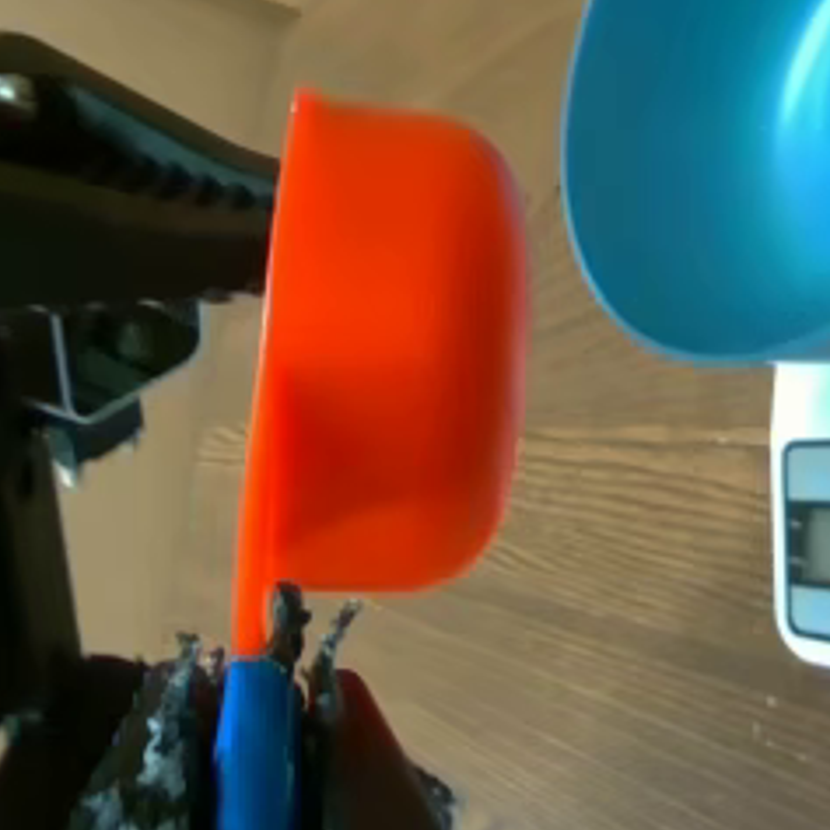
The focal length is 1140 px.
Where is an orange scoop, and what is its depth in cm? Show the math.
Position in the image: (383, 439)
Opposite edges: (366, 589), (418, 113)
Apparent size = sqrt((418 - 366)**2 + (589 - 113)**2) = 479 px
True size ~ 5.3 cm
Distance = focal length * true size / apparent size = 1140 * 5.3 / 479 = 12.6 cm
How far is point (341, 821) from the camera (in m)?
0.065
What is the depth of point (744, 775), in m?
0.354
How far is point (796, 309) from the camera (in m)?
0.297
